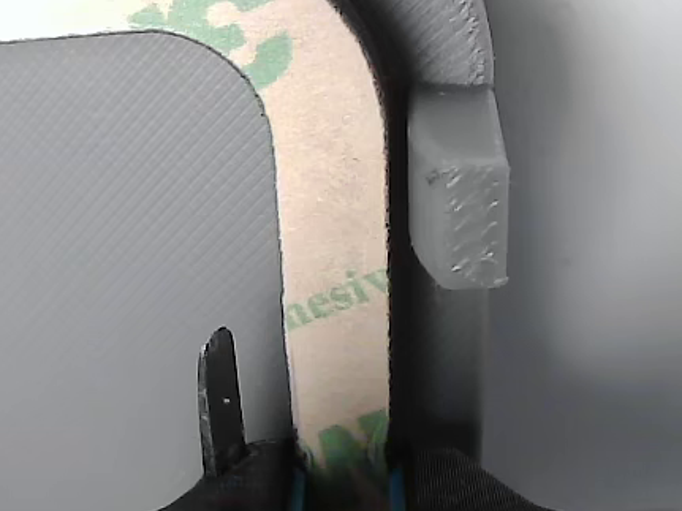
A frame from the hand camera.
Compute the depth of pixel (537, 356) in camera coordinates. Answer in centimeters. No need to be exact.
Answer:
18 cm
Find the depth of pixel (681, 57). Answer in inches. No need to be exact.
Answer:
6 in
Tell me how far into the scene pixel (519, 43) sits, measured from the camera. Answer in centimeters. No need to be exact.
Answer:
16 cm
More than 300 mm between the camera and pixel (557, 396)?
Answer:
nope
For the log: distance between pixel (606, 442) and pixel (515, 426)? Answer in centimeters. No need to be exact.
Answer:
2 cm
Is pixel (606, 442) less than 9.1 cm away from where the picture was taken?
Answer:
nope
